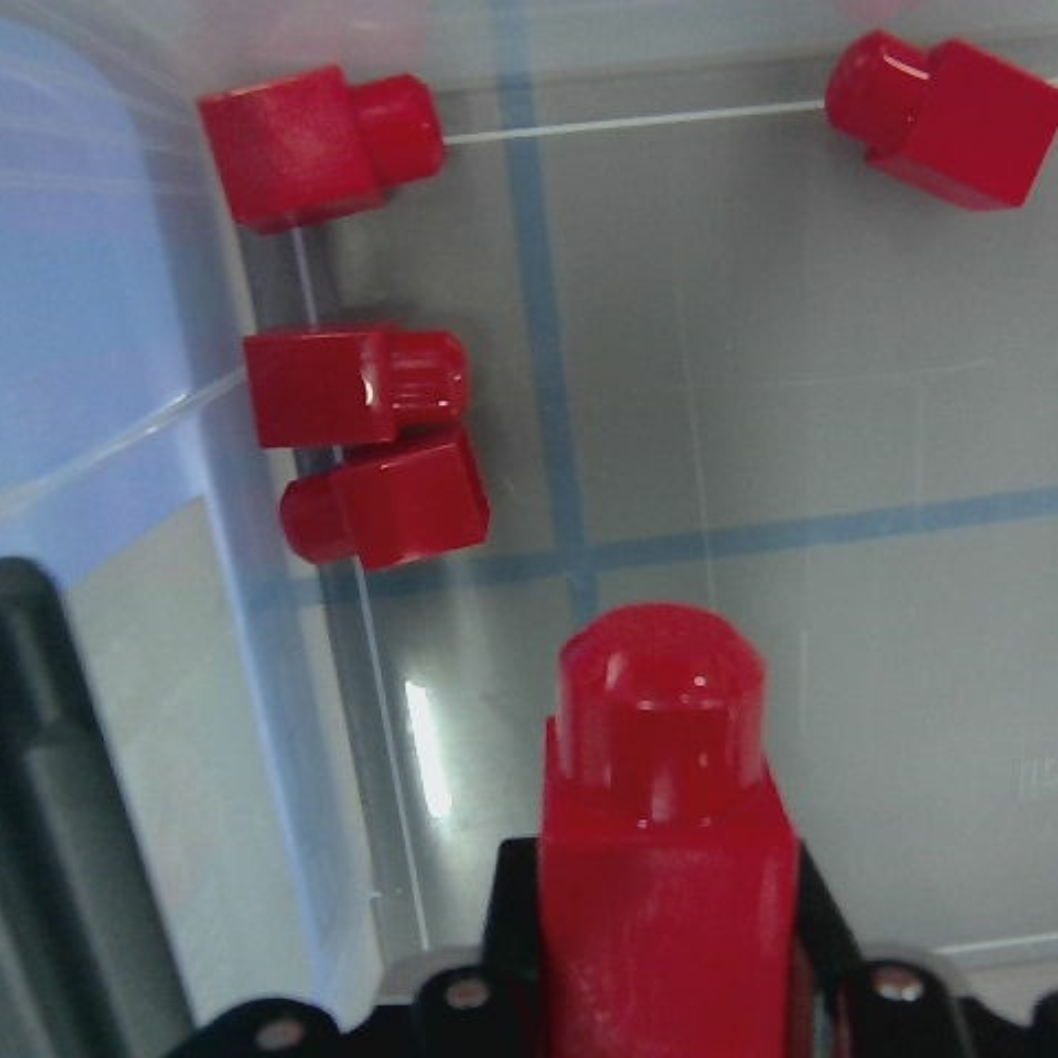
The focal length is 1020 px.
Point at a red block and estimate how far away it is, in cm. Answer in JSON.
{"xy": [951, 120], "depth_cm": 27.0}
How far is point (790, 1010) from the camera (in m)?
0.108
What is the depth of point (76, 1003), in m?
0.170
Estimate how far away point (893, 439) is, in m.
0.330
